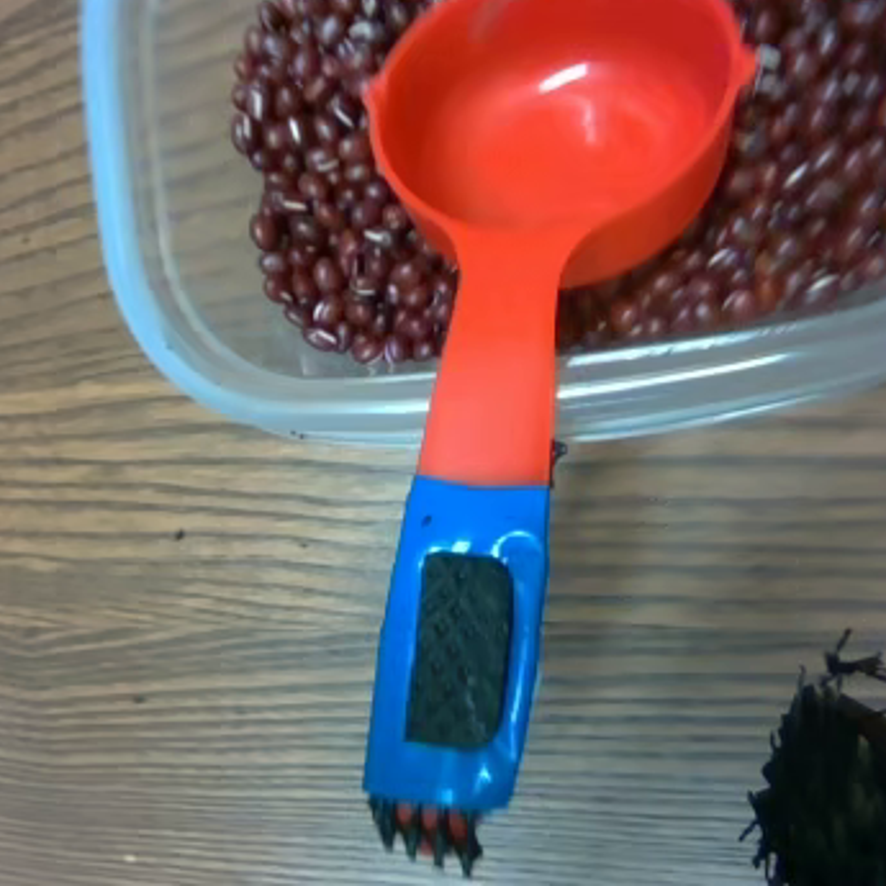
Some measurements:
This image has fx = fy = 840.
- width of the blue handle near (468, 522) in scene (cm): 2.2
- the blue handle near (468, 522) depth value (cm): 12.1
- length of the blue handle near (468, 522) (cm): 4.3
